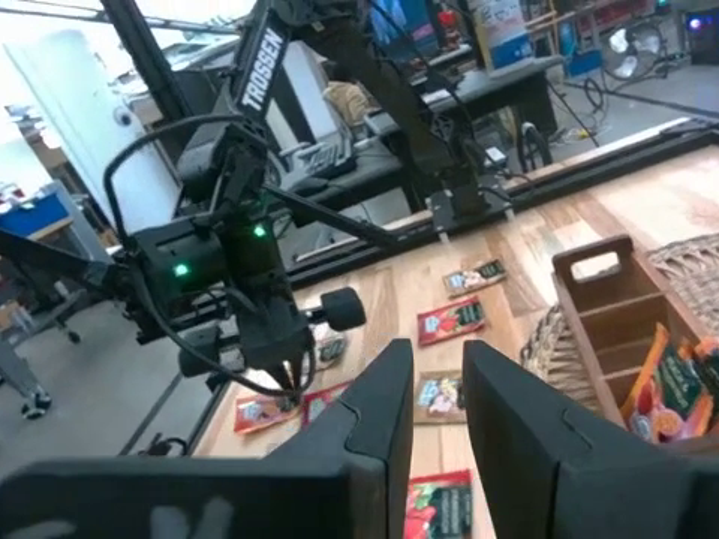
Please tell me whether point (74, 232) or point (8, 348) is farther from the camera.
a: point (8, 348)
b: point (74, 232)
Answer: b
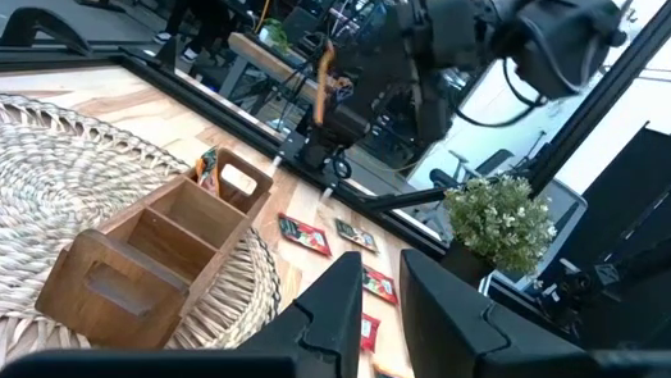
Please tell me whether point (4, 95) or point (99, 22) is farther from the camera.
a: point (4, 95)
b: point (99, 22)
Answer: b
